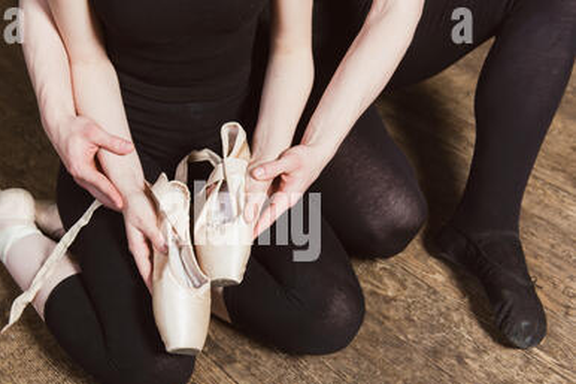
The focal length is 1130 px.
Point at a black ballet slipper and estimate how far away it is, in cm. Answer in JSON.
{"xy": [499, 280], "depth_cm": 154.2}
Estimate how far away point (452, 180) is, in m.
1.766
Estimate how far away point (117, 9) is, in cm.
135.2
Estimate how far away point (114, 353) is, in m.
1.409
